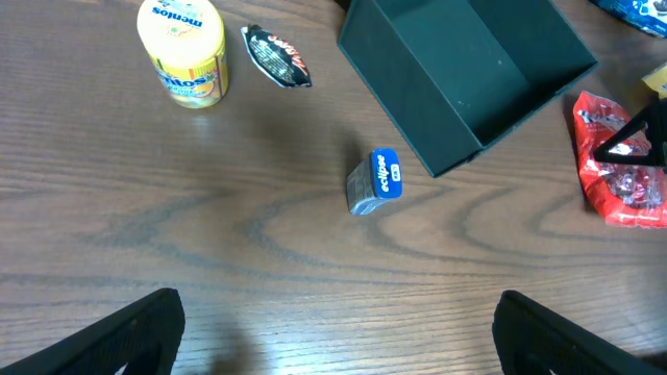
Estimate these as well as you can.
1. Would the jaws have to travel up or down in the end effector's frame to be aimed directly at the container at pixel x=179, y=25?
Shift up.
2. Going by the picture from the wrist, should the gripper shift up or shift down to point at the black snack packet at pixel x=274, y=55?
Looks like up.
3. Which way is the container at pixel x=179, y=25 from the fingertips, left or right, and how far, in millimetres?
Around 106 millimeters to the left.
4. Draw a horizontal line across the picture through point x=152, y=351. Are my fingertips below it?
No.
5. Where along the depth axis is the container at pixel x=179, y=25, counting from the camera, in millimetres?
Around 228 millimeters.
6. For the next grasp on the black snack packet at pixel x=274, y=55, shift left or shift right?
Pretty sure it's left.
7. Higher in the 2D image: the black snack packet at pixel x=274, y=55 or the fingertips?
The black snack packet at pixel x=274, y=55 is higher in the 2D image.
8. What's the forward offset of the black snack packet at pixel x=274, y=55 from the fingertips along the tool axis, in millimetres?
277 millimeters or so.
